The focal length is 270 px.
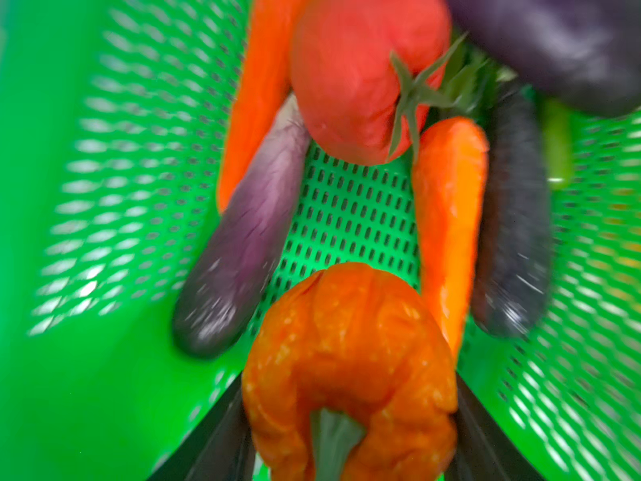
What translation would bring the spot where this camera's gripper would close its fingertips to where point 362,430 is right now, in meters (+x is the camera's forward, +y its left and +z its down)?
(-0.023, -0.002, -0.001)

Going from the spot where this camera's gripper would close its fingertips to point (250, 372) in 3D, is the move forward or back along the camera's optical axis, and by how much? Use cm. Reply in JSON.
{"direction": "back", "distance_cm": 1.8}

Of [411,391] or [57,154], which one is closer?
[411,391]

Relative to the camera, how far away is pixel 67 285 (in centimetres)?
11.6

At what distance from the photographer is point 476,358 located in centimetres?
17.1

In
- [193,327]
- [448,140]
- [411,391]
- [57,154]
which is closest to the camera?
[411,391]

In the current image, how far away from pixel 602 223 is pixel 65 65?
23.6 centimetres

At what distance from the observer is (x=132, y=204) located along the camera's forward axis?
13.0 centimetres

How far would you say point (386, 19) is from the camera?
9.7 cm

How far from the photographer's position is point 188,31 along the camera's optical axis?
0.126m

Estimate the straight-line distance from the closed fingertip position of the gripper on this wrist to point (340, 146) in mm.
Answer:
97

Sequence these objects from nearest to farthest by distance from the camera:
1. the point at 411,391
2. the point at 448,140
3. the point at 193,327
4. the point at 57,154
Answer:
the point at 411,391 < the point at 57,154 < the point at 448,140 < the point at 193,327

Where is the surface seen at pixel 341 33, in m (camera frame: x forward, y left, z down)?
(0.101, -0.009, -0.075)

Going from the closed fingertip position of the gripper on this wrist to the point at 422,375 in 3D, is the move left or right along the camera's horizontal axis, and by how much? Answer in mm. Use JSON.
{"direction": "right", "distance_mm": 17}

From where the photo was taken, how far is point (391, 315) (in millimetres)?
72

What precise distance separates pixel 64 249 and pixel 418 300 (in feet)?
0.423

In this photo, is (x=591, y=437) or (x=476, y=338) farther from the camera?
(x=476, y=338)

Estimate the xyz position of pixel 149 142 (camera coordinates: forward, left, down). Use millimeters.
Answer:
(128, 76, -41)

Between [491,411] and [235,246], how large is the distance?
0.178m

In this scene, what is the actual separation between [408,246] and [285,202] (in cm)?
8.5

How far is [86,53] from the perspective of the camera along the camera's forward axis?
0.094 m

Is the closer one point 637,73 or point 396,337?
point 396,337

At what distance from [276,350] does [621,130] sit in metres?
0.198

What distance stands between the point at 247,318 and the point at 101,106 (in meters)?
0.112

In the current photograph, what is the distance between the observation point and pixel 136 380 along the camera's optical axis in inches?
5.40

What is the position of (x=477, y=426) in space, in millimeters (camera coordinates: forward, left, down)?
(65, -40, 44)

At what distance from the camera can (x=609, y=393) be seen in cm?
11.2
